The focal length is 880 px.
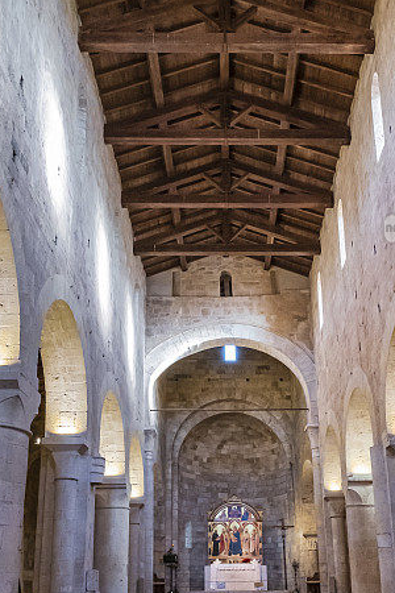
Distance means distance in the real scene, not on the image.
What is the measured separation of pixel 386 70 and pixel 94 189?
6286 mm

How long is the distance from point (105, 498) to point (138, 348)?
5.94 metres

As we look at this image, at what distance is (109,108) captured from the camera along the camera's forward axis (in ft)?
63.1

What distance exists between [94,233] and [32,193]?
5726mm

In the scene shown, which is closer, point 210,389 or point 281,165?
point 281,165

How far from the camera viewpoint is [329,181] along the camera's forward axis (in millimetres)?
22450

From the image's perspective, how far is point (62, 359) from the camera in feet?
49.9

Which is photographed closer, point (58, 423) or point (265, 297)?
point (58, 423)

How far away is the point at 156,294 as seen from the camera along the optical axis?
28269 mm

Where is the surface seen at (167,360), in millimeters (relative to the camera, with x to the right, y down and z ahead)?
(-905, 1955, 27639)

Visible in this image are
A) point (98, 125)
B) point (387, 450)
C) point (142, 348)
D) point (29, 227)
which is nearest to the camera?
point (29, 227)

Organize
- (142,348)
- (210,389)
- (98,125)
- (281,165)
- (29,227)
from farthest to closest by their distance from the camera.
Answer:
(210,389) > (142,348) > (281,165) > (98,125) > (29,227)

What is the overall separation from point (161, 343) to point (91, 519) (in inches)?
448

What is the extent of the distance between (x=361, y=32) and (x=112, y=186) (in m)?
7.43

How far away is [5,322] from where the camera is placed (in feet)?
34.8

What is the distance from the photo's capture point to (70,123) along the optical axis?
15040 mm

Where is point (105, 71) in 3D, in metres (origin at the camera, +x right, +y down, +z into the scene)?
(-1.89, -4.63, 18.04)

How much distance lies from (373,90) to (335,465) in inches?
455

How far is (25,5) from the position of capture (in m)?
11.6

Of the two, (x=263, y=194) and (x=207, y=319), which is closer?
(x=263, y=194)

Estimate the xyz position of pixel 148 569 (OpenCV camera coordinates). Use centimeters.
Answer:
(-142, 795, 2666)

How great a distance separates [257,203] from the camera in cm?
2255

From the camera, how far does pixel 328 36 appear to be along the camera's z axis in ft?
51.7
